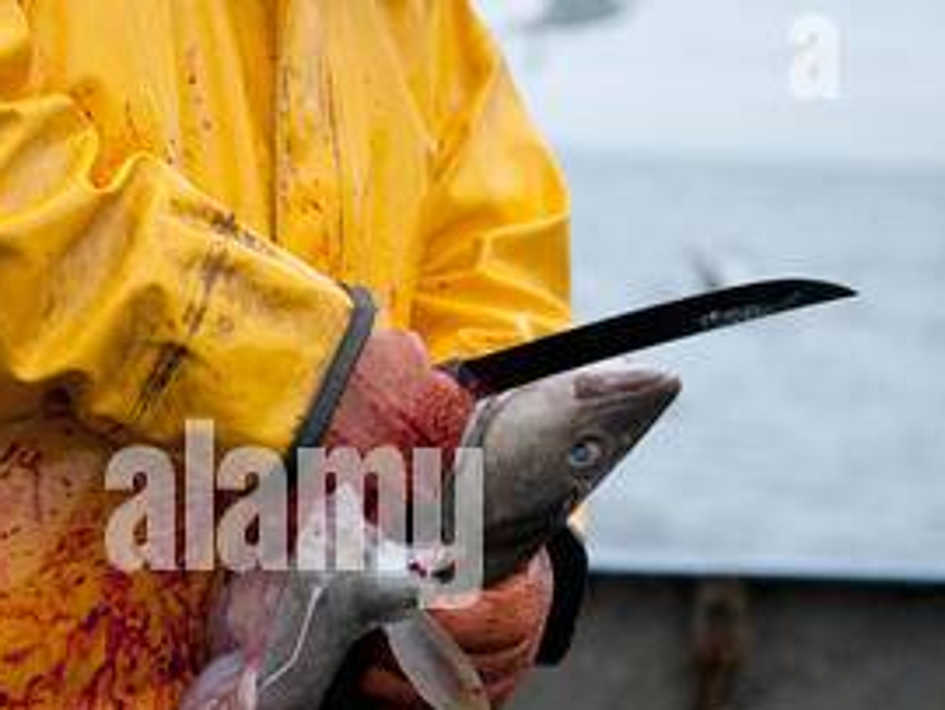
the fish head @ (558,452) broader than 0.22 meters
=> no
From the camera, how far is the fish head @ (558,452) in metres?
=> 1.75 meters
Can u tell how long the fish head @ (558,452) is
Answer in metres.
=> 0.19 meters
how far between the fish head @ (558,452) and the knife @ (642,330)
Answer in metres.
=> 0.12 meters
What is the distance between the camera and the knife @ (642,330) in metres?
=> 1.70 meters
